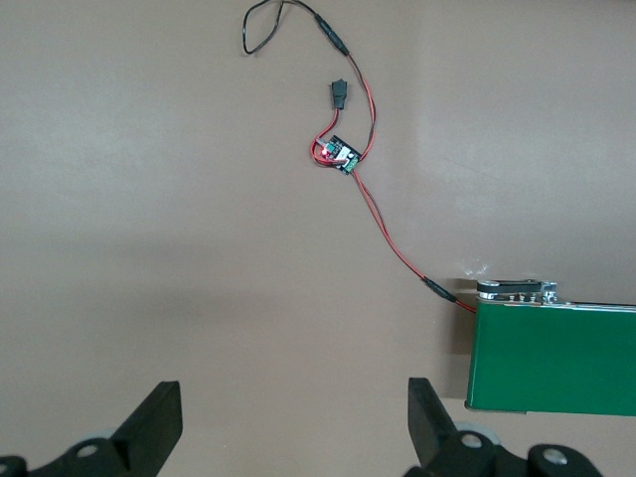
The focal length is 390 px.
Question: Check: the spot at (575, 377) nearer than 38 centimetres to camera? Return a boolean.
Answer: false

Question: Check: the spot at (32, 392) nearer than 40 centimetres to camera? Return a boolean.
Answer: false

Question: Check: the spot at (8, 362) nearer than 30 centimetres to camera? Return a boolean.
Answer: false

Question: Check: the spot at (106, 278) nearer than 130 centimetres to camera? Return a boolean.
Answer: true

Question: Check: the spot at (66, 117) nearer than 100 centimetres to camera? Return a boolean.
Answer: true

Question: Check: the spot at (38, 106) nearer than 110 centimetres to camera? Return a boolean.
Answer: true

